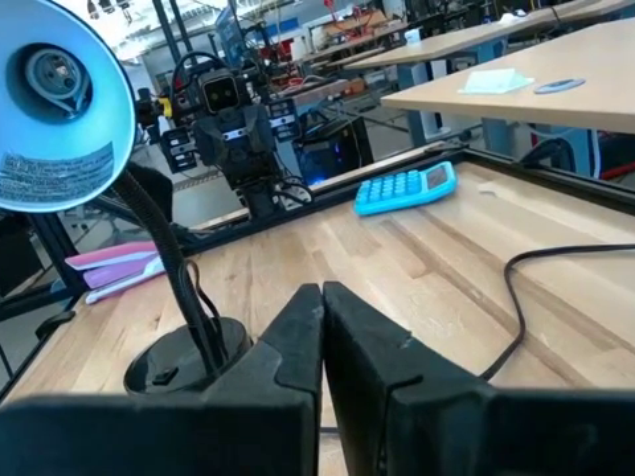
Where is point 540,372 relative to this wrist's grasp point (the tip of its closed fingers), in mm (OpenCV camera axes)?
(170, 86, 237)

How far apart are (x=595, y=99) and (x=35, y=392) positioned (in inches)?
33.46

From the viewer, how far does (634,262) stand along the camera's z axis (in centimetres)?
41.9

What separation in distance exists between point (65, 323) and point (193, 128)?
1.231 ft

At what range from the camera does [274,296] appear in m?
0.531

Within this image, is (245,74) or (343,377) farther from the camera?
(245,74)

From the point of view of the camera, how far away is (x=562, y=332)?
0.375 m

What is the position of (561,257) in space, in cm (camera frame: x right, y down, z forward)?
(24.4, 1.9, 45.2)

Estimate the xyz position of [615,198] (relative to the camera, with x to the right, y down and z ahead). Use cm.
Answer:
(32.7, -4.3, 49.8)

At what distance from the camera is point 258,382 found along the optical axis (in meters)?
0.061

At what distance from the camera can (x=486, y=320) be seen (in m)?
0.399

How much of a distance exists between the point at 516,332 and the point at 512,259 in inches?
4.03

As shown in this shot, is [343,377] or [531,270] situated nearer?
[343,377]

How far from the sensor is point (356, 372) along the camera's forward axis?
7.9 centimetres

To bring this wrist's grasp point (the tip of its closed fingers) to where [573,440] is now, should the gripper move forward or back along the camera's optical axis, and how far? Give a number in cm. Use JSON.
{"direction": "back", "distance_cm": 7.2}

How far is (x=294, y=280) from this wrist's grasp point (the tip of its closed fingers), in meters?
0.446

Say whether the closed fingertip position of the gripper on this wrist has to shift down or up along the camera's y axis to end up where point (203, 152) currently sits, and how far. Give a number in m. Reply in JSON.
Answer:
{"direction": "up", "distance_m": 0.130}

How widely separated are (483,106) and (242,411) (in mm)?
903

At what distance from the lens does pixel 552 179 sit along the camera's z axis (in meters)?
0.579

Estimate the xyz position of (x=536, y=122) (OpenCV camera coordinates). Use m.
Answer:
(0.347, -0.185, 0.711)

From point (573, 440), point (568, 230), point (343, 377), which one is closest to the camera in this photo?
point (573, 440)

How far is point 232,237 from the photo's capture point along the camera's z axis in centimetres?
76.1

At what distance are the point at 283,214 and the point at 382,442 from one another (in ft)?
2.310

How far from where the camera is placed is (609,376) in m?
0.331

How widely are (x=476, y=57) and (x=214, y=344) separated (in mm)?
2297

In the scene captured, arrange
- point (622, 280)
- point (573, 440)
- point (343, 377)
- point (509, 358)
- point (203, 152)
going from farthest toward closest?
point (203, 152) > point (622, 280) > point (509, 358) > point (343, 377) > point (573, 440)

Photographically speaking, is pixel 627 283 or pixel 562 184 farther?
pixel 562 184
